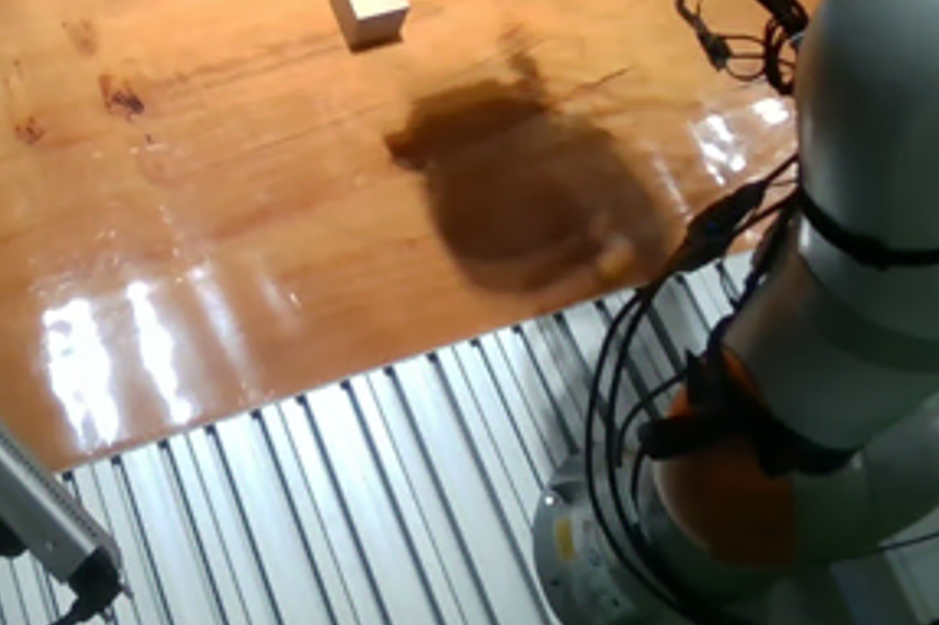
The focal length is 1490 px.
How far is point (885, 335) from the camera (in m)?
0.85
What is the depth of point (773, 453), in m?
0.92
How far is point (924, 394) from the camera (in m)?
0.87
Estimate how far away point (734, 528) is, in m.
0.95
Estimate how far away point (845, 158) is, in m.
0.76
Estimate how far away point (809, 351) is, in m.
0.89
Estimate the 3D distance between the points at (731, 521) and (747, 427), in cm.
7.0
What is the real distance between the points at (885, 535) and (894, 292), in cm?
22.6
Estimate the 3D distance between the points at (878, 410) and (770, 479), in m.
0.08
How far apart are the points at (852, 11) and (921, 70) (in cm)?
4.6
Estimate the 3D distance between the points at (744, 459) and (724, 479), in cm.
2.1
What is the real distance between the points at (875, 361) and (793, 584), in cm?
20.3
